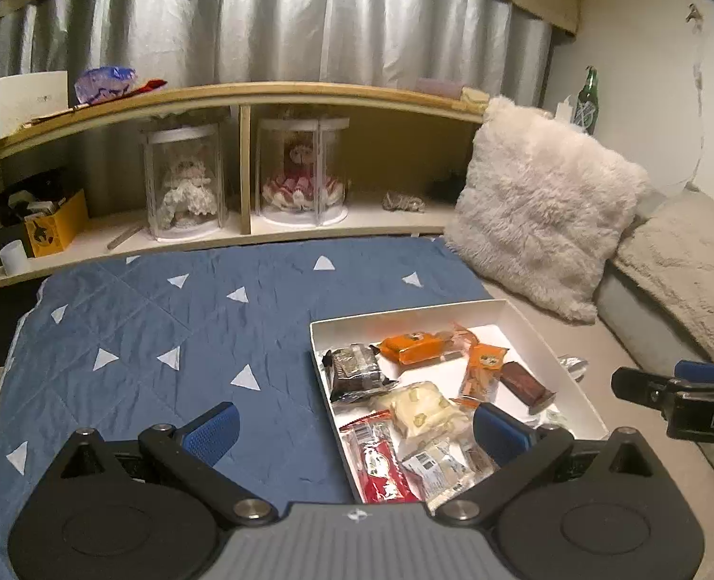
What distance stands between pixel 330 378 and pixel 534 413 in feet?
0.914

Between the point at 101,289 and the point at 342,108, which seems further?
the point at 342,108

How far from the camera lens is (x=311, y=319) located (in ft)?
1.677

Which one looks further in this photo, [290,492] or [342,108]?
[342,108]

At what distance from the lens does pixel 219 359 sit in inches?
16.77

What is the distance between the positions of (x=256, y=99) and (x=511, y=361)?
0.585 metres

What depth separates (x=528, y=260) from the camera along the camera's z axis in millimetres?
610

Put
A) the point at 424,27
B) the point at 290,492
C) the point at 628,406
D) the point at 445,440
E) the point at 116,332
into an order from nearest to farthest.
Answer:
the point at 290,492
the point at 445,440
the point at 116,332
the point at 628,406
the point at 424,27

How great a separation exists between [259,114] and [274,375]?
491 mm

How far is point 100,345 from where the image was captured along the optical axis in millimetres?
393

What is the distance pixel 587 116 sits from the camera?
0.853 meters

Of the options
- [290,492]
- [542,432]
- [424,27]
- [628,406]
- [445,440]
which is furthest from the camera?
[424,27]

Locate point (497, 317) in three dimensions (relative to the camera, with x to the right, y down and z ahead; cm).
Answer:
(23.2, 4.2, 55.1)

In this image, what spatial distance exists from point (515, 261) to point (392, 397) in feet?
1.284

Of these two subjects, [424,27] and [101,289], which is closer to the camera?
[101,289]

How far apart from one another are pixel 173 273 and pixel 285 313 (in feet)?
0.702

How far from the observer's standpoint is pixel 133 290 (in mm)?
491

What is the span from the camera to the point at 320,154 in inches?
24.99

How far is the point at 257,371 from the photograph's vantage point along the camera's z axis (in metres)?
0.424

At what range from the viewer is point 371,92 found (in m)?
0.563

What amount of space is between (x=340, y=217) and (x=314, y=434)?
0.499 metres

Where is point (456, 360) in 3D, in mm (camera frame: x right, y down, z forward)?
(142, 99, 485)

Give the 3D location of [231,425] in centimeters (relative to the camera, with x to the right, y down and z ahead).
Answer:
(-4.9, 5.2, 12.4)
